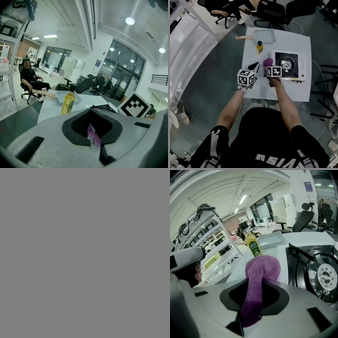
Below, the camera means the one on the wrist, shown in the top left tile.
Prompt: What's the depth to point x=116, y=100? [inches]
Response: about 131.7 inches

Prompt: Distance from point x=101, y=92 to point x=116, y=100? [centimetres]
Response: about 142.9 centimetres

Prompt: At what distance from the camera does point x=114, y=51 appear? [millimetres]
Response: about 2925 millimetres

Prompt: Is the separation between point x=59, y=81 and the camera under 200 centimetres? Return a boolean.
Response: false

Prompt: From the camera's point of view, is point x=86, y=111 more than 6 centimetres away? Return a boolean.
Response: true

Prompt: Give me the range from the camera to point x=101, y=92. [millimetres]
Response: about 3386 millimetres

